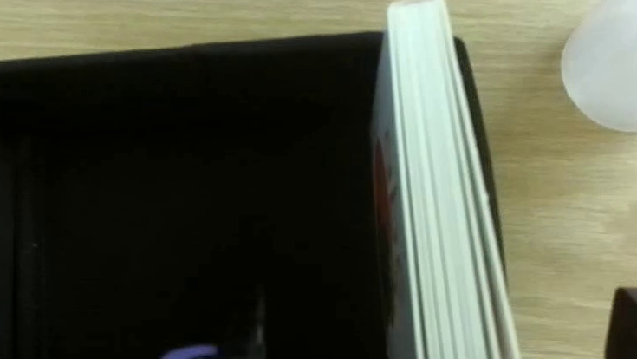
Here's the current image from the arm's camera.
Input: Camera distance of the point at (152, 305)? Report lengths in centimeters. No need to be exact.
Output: 24cm
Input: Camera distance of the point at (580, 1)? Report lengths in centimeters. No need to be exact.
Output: 27cm
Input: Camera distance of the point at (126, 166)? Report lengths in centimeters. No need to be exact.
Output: 25cm
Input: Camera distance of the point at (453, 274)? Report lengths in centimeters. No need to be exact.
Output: 14cm
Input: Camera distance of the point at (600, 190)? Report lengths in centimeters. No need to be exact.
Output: 26cm
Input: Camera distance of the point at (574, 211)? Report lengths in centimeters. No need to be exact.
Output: 25cm
